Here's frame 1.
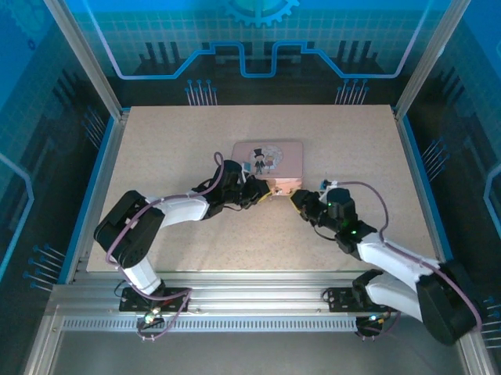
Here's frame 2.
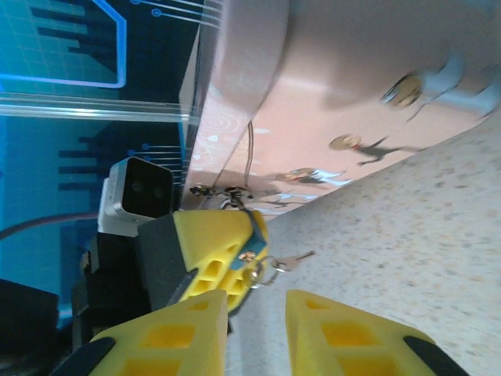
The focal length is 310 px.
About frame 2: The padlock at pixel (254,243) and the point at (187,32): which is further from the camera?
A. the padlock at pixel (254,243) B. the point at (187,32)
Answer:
B
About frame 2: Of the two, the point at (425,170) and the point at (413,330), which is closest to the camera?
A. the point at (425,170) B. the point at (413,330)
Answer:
B
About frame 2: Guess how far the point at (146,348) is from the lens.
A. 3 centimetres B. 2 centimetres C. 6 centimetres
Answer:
C
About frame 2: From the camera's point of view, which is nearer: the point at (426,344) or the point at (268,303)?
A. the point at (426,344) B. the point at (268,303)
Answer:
A
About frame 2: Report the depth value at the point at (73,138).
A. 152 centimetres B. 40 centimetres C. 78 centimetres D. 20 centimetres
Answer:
C
